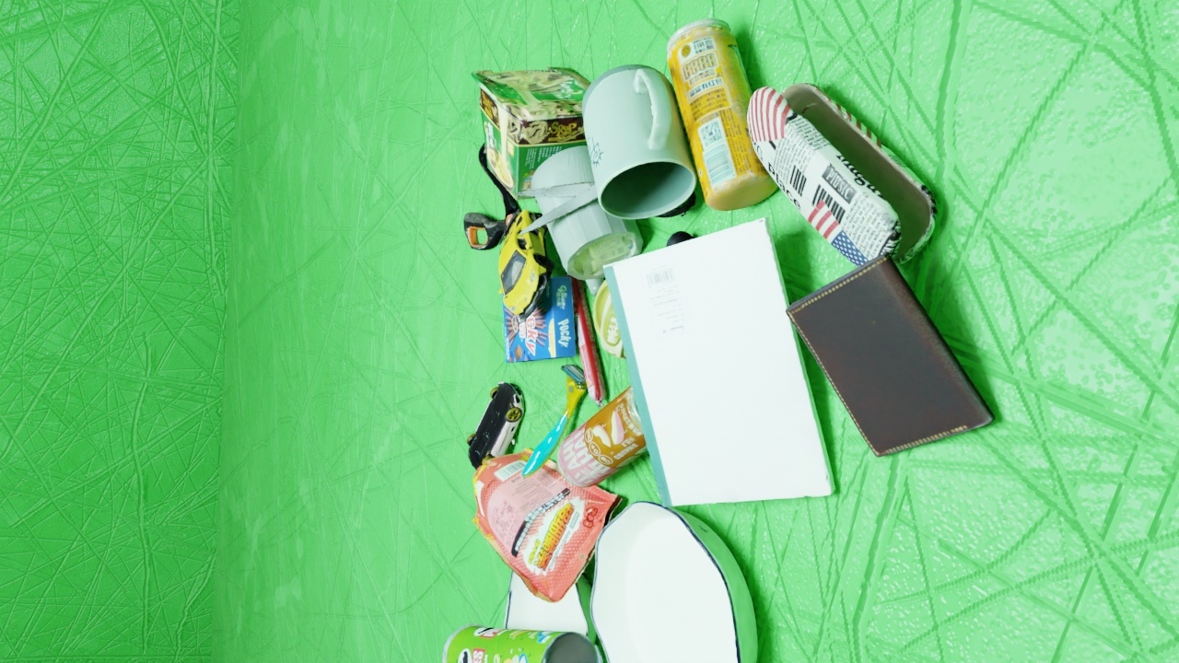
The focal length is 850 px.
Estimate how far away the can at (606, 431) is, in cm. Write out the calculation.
Edge pixels: (563, 477), (639, 416)
Actual size across the view ≈ 9.3 cm
Size in the image = √((639 − 563)² + (477 − 416)²) = 97 px
Depth = focal length × actual size / size in the image = 850 × 9.3 / 97 = 81.5 cm
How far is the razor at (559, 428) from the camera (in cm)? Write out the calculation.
Edge pixels: (574, 365), (530, 475)
Actual size across the view ≈ 12.8 cm
Size in the image = √((574 − 530)² + (475 − 365)²) = 118 px
Depth = focal length × actual size / size in the image = 850 × 12.8 / 118 = 92.2 cm
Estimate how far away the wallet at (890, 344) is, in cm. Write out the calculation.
Edge pixels: (838, 278), (939, 439)
Actual size across the view ≈ 12.4 cm
Size in the image = √((939 − 838)² + (439 − 278)²) = 190 px
Depth = focal length × actual size / size in the image = 850 × 12.4 / 190 = 55.5 cm
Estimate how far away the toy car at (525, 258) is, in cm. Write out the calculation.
Edge pixels: (533, 213), (509, 310)
Actual size across the view ≈ 10.6 cm
Size in the image = √((533 − 509)² + (310 − 213)²) = 100 px
Depth = focal length × actual size / size in the image = 850 × 10.6 / 100 = 90.1 cm
